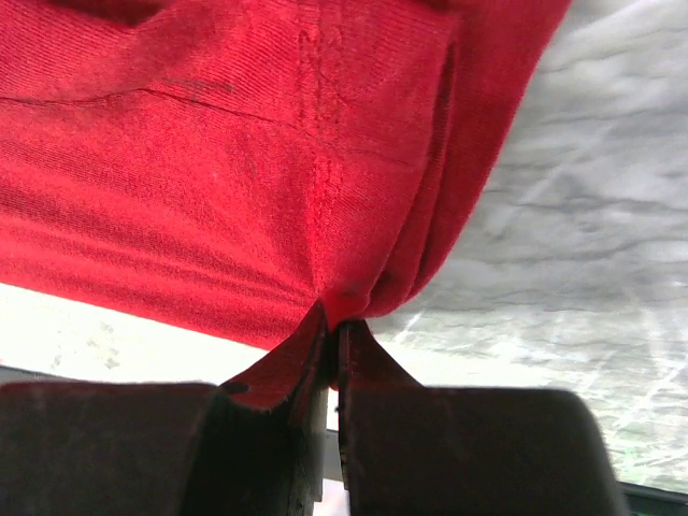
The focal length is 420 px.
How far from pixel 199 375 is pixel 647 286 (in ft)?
0.697

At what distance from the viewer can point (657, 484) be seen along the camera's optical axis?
0.232 m

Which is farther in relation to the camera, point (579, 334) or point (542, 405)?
point (579, 334)

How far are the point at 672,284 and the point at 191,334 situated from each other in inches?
7.16

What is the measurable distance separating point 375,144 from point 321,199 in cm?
2.2

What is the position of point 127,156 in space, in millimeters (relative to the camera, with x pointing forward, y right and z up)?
(114, -61, 27)

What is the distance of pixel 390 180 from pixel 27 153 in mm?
104

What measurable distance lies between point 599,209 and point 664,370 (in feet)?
0.277

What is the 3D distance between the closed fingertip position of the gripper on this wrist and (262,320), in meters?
0.031

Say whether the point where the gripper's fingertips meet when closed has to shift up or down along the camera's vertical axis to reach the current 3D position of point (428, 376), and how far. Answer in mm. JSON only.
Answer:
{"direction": "down", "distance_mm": 33}

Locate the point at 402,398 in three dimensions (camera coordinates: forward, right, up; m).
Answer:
(0.033, 0.004, -0.011)

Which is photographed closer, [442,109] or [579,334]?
[442,109]

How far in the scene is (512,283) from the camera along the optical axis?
124 millimetres

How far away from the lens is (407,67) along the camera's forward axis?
0.267 feet

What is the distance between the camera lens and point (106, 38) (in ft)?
0.285

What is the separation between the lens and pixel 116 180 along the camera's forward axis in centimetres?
12.0

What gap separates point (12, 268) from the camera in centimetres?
16.4

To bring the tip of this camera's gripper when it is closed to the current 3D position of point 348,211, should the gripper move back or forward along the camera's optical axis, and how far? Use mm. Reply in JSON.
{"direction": "back", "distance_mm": 41}

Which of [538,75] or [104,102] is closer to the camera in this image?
[538,75]

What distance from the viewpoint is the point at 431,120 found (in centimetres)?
8.9

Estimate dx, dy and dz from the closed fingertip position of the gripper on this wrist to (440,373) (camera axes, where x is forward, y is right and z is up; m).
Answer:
(0.028, 0.042, -0.031)

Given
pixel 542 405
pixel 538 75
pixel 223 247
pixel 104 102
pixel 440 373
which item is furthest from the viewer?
pixel 440 373

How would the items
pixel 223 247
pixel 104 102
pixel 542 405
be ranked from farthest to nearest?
1. pixel 223 247
2. pixel 104 102
3. pixel 542 405

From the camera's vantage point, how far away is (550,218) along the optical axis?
0.338 feet

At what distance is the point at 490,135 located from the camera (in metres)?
0.088

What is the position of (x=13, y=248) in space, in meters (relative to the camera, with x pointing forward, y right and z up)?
(0.154, -0.125, 0.003)
